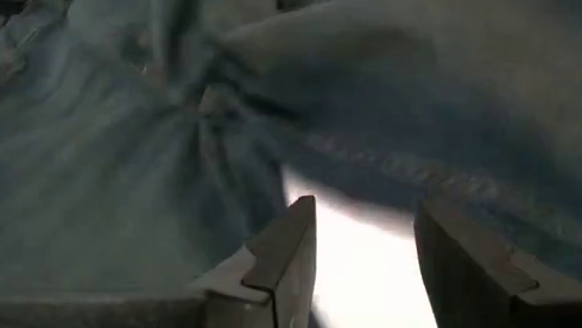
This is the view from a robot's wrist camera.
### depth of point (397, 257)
0.25 meters

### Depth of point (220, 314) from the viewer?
0.05 meters

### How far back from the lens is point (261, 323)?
0.06 meters

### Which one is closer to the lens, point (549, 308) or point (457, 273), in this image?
Point (549, 308)

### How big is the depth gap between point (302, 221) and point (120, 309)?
0.05 meters

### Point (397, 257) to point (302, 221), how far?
0.18 meters

